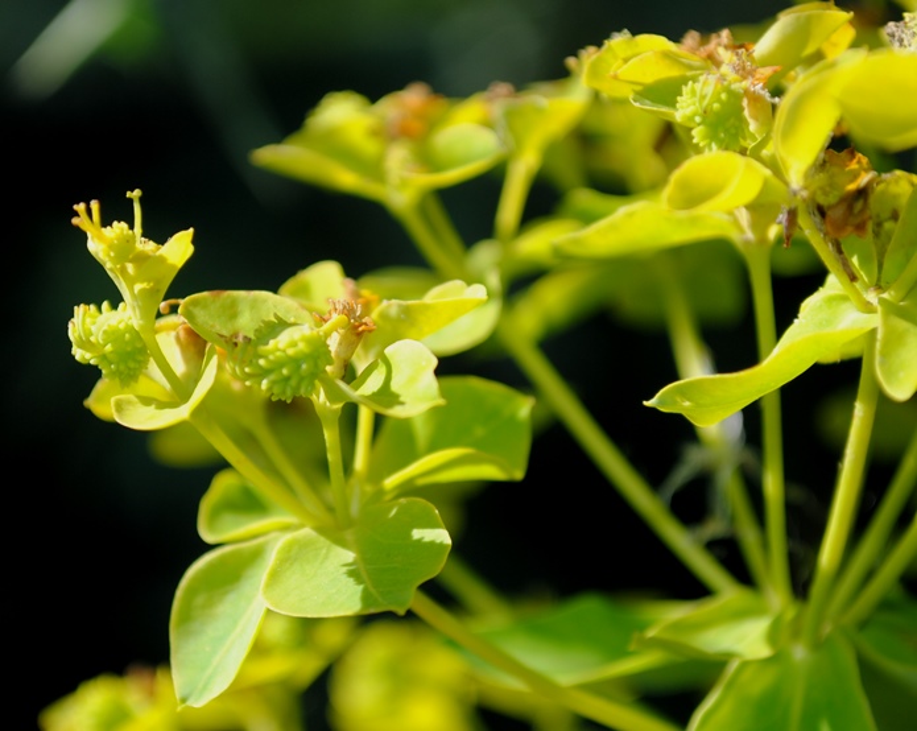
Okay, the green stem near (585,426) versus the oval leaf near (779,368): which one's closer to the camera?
oval leaf
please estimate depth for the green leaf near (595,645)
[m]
0.104
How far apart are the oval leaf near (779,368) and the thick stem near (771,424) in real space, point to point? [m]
0.016
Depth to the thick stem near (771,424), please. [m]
0.096
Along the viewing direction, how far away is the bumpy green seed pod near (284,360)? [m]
0.082
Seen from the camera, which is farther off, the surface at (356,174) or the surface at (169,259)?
surface at (356,174)
